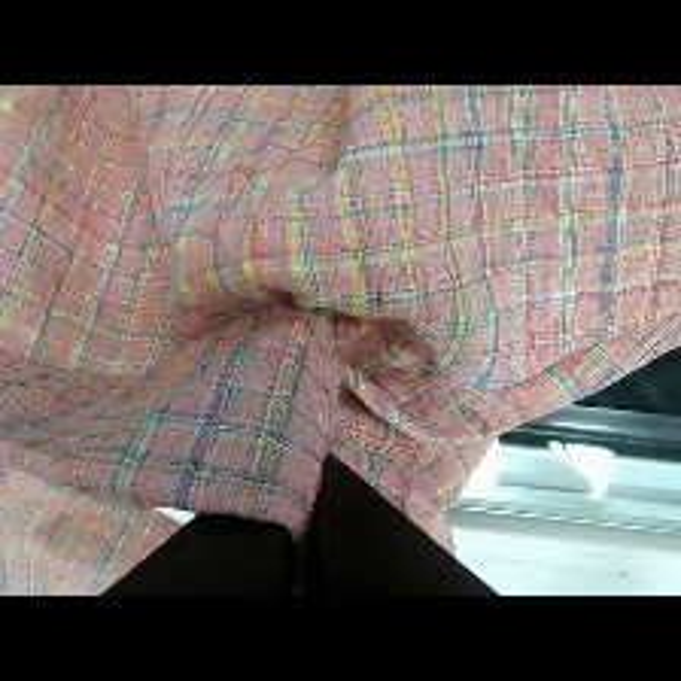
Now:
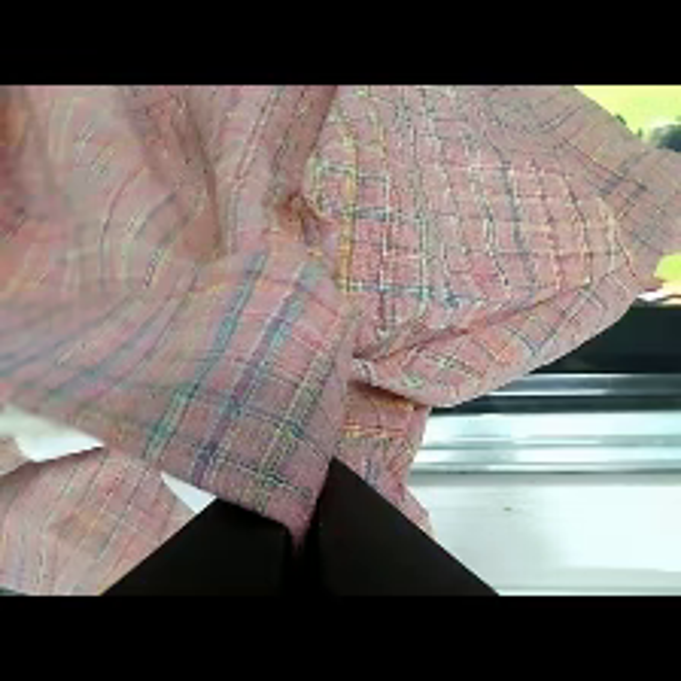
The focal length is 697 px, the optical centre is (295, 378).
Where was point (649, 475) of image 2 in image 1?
out of view
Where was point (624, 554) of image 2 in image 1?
out of view
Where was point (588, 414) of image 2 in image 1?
out of view
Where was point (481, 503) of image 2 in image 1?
[591, 560]
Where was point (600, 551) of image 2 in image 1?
out of view
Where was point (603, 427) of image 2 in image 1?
out of view
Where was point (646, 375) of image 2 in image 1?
out of view
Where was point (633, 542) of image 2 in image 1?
out of view
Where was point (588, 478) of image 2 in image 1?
out of view
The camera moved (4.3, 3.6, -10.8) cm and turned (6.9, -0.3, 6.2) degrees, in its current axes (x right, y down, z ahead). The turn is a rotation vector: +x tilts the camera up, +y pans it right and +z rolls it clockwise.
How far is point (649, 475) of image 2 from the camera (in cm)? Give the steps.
In image 1: out of view, so can't triangulate
Depth ≈ 42.9 cm
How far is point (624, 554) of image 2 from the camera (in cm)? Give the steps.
In image 1: out of view, so can't triangulate
Depth ≈ 44.4 cm
